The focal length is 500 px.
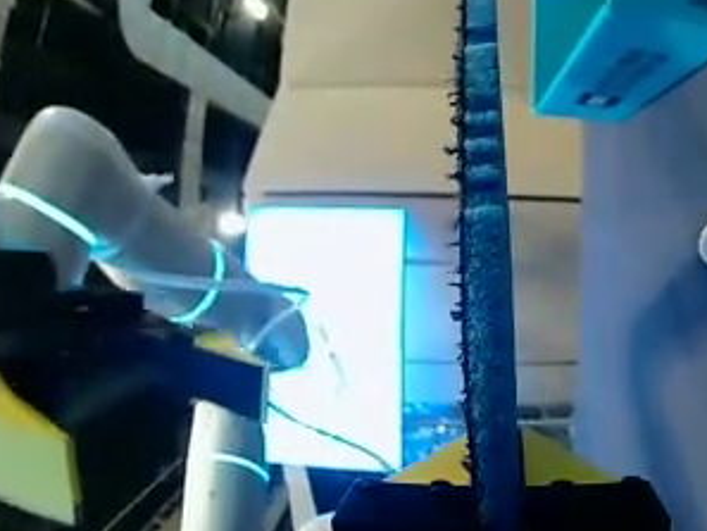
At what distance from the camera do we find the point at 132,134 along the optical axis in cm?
469.8

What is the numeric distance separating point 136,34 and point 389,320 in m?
4.229

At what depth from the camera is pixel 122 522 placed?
4565mm

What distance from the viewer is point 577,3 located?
666 mm

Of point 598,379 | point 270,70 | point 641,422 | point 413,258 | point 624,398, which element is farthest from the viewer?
point 270,70

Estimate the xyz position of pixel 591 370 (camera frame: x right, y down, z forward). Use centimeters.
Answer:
(41.8, 19.4, 81.4)

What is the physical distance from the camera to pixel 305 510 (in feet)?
8.297

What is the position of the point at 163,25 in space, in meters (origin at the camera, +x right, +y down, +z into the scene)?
(-2.217, -2.454, 4.713)

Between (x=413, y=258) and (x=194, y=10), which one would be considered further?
(x=194, y=10)

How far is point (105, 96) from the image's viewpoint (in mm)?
4225

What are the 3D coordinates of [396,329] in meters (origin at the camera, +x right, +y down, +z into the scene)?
(0.163, 0.249, 1.943)

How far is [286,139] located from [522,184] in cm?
106.6

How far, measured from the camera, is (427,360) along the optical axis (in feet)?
7.082

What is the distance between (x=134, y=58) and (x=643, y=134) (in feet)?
16.686

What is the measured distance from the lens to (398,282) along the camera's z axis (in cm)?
194.4

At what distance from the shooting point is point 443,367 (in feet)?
7.098

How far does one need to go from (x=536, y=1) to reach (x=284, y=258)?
1.488 m

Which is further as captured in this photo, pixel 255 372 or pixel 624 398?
pixel 624 398

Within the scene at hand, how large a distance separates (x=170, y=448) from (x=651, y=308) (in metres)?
6.136

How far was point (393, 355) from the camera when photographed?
6.373 feet

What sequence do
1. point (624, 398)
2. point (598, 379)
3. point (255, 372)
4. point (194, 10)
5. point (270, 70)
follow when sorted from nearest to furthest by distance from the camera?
1. point (255, 372)
2. point (624, 398)
3. point (598, 379)
4. point (194, 10)
5. point (270, 70)

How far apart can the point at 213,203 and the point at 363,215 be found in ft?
14.627

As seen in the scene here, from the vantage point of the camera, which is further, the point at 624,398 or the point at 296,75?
the point at 296,75
